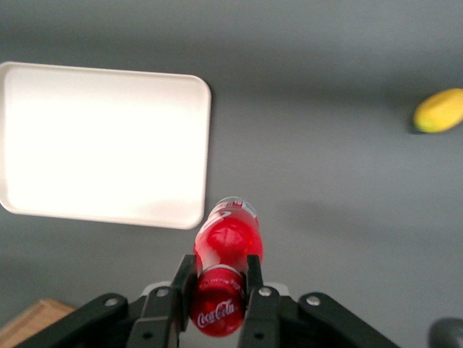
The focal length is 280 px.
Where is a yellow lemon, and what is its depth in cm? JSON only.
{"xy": [438, 110], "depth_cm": 43.9}
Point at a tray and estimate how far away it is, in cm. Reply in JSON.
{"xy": [101, 141], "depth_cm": 48.9}
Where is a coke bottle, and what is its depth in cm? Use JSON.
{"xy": [226, 250], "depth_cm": 16.1}
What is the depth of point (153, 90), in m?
0.474
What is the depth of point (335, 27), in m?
0.456
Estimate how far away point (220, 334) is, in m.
0.126
